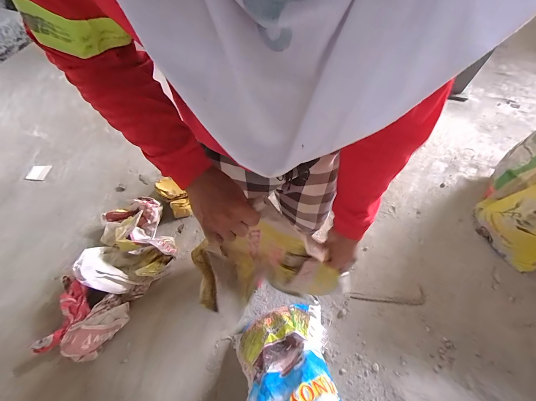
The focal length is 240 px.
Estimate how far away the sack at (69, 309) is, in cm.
94.8
